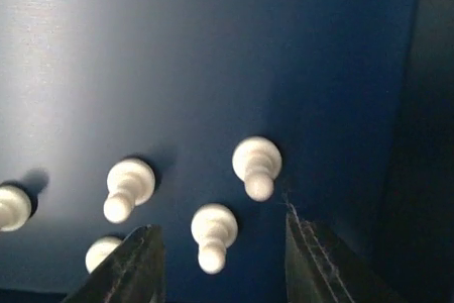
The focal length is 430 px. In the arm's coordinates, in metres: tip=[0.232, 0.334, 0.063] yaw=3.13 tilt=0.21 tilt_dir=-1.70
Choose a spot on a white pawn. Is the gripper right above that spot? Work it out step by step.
White pawn: at (213, 221)
Going straight down, the gripper lands at: (232, 166)
Gap right in the image ≈ -0.007 m
Gap up in the image ≈ -0.020 m
Image right, in the arm's axes = (cos(yaw), sin(yaw)) = (cos(3.13), sin(3.13)) = (-1.000, 0.012)
Image up, in the arm's axes = (-sin(yaw), cos(yaw)) = (-0.012, -1.000)
Move = gap right · image right + gap up · image up = -0.007 · (-1.000, 0.012) + (-0.020) · (-0.012, -1.000) = (0.007, 0.020) m
Goal = tip + move = (0.232, 0.334) + (0.007, 0.020) = (0.239, 0.354) m
Distance to move = √(0.007² + 0.020²) = 0.021 m
Lined up (within 0.02 m)? 0.021 ≥ 0.02, so no
